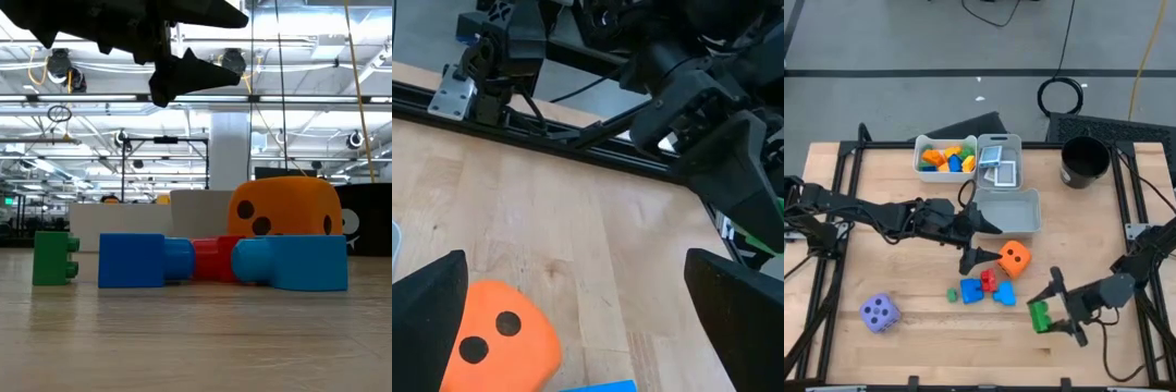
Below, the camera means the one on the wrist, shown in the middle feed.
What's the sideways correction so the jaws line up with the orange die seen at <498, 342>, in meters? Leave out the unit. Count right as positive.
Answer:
-0.037
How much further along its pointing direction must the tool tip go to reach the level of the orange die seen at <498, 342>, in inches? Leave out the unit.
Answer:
3.0
